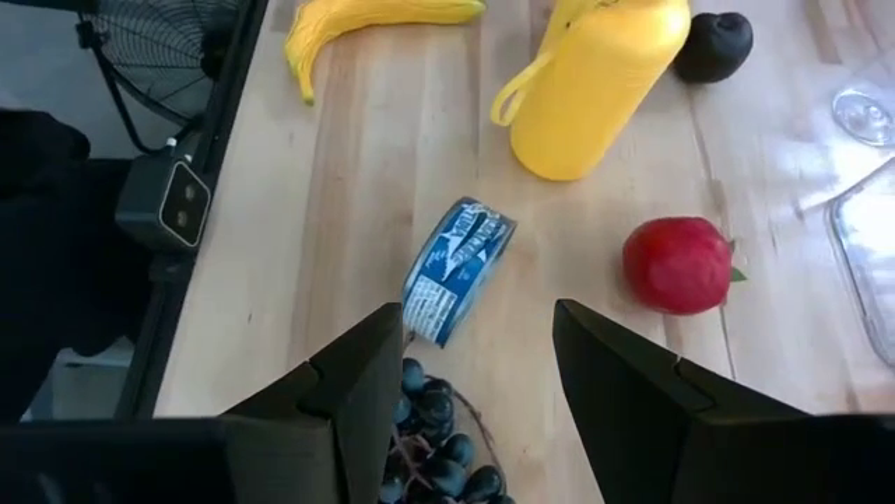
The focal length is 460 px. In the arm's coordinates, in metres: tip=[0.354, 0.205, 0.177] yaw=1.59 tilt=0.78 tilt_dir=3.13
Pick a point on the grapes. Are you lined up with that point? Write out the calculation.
Grapes: at (435, 448)
Going straight down, the gripper lands at: (454, 404)
Offset right in the image: about -0.011 m
Offset up in the image: about -0.026 m
Image right, in the arm's axes = (cos(yaw), sin(yaw)) = (cos(1.59), sin(1.59)) = (-0.019, 1.000)
Image up, in the arm's axes = (-sin(yaw), cos(yaw)) = (-1.000, -0.019)
Move = offset right * image right + offset up * image up = -0.011 * (-0.019, 1.000) + (-0.026) * (-1.000, -0.019) = (0.026, -0.011) m
Target = tip + move = (0.354, 0.205) + (0.026, -0.011) = (0.380, 0.194) m
Length of the move = sqrt(0.026^2 + (-0.011)^2) = 0.028 m
Lined up (within 0.02 m)? 0.028 >= 0.02, so no
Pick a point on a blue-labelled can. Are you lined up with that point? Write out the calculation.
Blue-labelled can: at (455, 270)
Going straight down, the gripper lands at: (454, 404)
Offset right in the image: about -0.003 m
Offset up in the image: about 0.056 m
Image right, in the arm's axes = (cos(yaw), sin(yaw)) = (cos(1.59), sin(1.59)) = (-0.019, 1.000)
Image up, in the arm's axes = (-sin(yaw), cos(yaw)) = (-1.000, -0.019)
Move = offset right * image right + offset up * image up = -0.003 * (-0.019, 1.000) + 0.056 * (-1.000, -0.019) = (-0.056, -0.004) m
Target = tip + move = (0.354, 0.205) + (-0.056, -0.004) = (0.298, 0.201) m
Length of the move = sqrt((-0.056)^2 + (-0.004)^2) = 0.056 m
Lined up (within 0.02 m)? 0.056 >= 0.02, so no
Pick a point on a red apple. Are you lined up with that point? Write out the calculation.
Red apple: at (677, 263)
Going straight down, the gripper lands at: (454, 404)
Offset right in the image: about 0.131 m
Offset up in the image: about 0.074 m
Image right, in the arm's axes = (cos(yaw), sin(yaw)) = (cos(1.59), sin(1.59)) = (-0.019, 1.000)
Image up, in the arm's axes = (-sin(yaw), cos(yaw)) = (-1.000, -0.019)
Move = offset right * image right + offset up * image up = 0.131 * (-0.019, 1.000) + 0.074 * (-1.000, -0.019) = (-0.076, 0.130) m
Target = tip + move = (0.354, 0.205) + (-0.076, 0.130) = (0.278, 0.335) m
Length of the move = sqrt((-0.076)^2 + 0.130^2) = 0.151 m
Lined up (within 0.02 m)? 0.151 >= 0.02, so no
